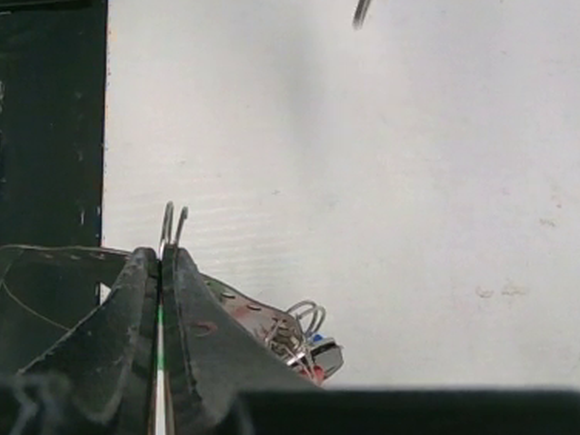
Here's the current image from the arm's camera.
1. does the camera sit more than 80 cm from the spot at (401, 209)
No.
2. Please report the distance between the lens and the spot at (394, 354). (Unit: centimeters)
Roughly 33.0 cm from the viewpoint.
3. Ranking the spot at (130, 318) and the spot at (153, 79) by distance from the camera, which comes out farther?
the spot at (153, 79)
